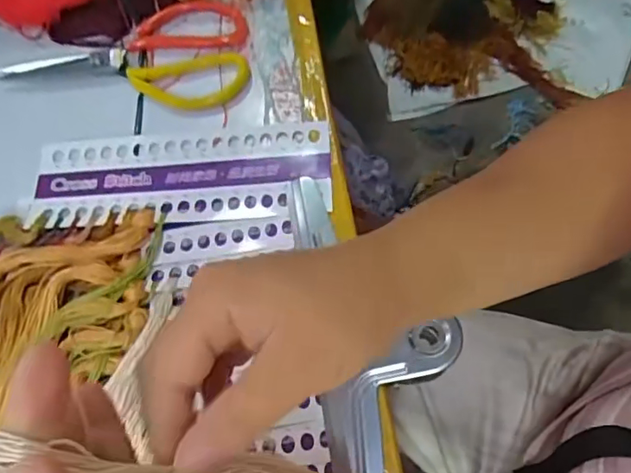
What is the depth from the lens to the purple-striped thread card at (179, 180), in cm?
43.5
